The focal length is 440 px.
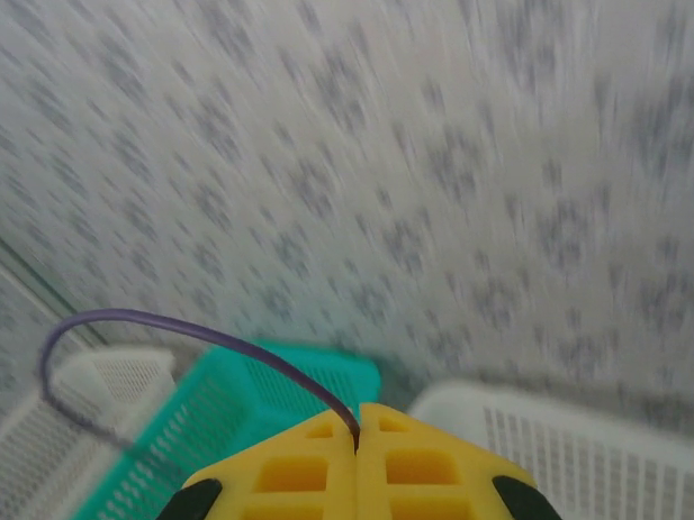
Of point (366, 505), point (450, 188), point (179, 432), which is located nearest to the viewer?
point (366, 505)

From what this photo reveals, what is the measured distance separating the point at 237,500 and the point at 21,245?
73.5 cm

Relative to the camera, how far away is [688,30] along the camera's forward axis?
199 millimetres

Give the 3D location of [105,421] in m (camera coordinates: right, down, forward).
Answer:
(-0.390, 0.261, 0.703)

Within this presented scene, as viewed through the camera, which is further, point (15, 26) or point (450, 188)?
point (15, 26)

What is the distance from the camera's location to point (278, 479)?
0.07m

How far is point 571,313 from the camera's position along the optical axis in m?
0.33

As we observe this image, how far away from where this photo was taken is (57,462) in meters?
0.65

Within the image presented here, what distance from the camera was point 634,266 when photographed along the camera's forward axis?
28.6 cm

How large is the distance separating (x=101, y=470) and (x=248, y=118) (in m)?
0.57

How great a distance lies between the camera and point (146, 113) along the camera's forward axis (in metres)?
0.36

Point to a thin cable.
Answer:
[159, 321]

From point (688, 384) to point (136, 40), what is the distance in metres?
0.49

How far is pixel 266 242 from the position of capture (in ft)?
1.36

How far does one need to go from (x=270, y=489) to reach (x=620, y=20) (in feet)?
0.81

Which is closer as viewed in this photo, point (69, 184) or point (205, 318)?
point (69, 184)

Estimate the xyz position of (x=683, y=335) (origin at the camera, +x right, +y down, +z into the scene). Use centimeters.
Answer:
(23.9, 5.4, 30.6)

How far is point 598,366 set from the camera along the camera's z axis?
1.175 feet
